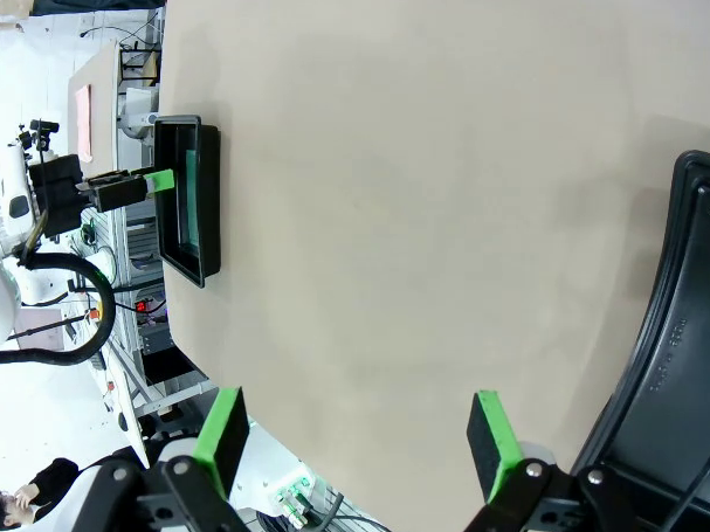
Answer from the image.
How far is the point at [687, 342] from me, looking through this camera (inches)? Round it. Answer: I'd say 6 in.
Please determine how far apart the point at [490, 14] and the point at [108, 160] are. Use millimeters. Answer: 1457 mm or so.
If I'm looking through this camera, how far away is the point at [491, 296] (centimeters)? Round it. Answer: The camera is 24 cm from the point at [491, 296].
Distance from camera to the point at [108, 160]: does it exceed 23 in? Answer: yes
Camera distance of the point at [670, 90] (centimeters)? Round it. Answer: The camera is 15 cm from the point at [670, 90].
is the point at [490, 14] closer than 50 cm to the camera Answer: yes
